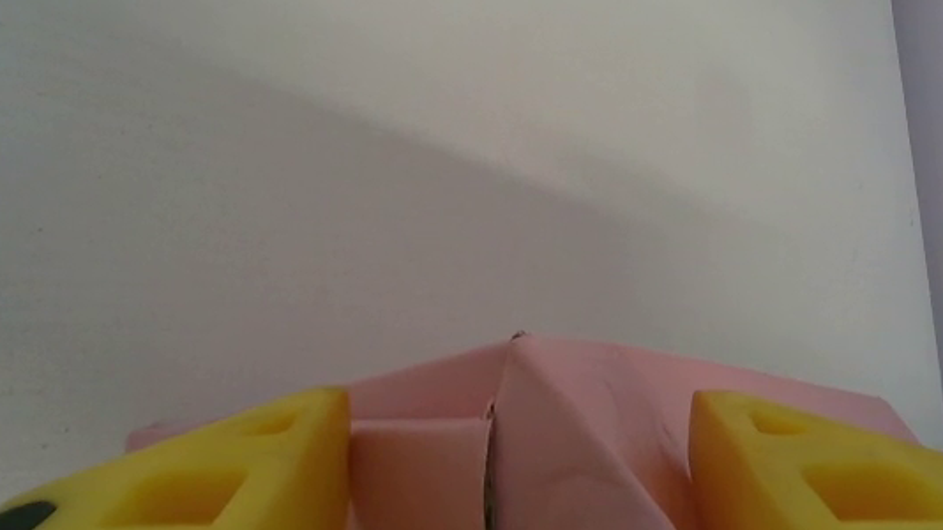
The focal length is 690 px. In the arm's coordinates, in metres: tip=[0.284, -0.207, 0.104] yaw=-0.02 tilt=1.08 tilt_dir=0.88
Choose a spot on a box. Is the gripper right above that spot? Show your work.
Box: at (578, 484)
Going straight down, the gripper lands at: (532, 423)
Offset right in the picture ≈ -0.004 m
Offset up in the picture ≈ -0.006 m
Picture right, in the arm's axes = (cos(yaw), sin(yaw)) = (cos(-0.02), sin(-0.02)) = (1.000, -0.020)
Picture up, in the arm's axes = (-sin(yaw), cos(yaw)) = (0.020, 1.000)
Move = offset right * picture right + offset up * picture up = -0.004 * (1.000, -0.020) + (-0.006) * (0.020, 1.000) = (-0.004, -0.006) m
Goal = tip + move = (0.284, -0.207) + (-0.004, -0.006) = (0.280, -0.213) m
Length of the move = sqrt((-0.004)^2 + (-0.006)^2) = 0.007 m
Lined up (within 0.02 m)? 0.007 < 0.02, so yes
